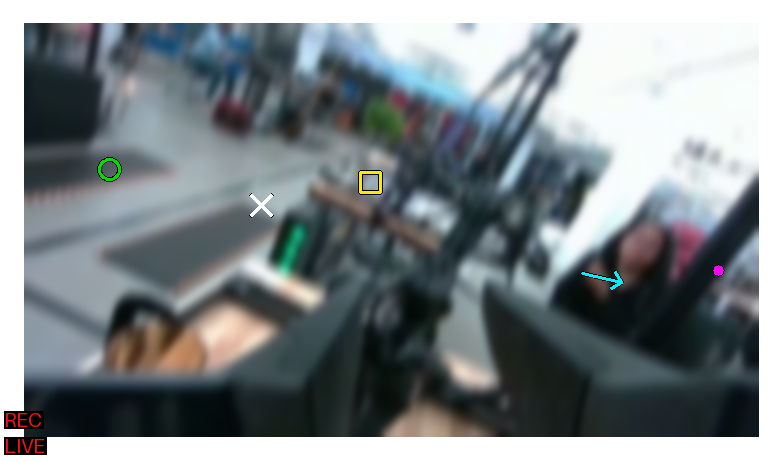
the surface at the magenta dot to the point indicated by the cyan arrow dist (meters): 1.13
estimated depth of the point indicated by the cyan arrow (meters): 1.60
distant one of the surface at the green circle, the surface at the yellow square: surface at the green circle
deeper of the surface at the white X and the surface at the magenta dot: surface at the white X
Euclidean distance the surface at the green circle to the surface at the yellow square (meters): 2.21
